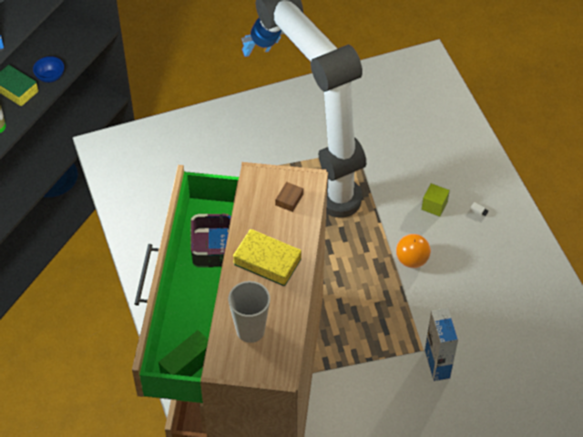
How much farther away does the spot at pixel <358, 187> sit than the block at <186, 357> in metres?
=> 0.72 m
What's the distance from my viewpoint to the spot at pixel <333, 178> in metres?
=> 3.05 m
Next: depth of the spot at pixel <506, 115> minus depth of the tray at <209, 239>. Answer in metres.
=> 1.62 m
Find the distance between the box at <441, 344> and the camera. Answer in metres.
=> 2.79 m
What is the distance between the box at <441, 344> and the block at <186, 357>, measured point to point in metres?
=> 0.61 m
What's the camera depth reading for the spot at pixel <427, 248> in metres?
=> 3.06 m
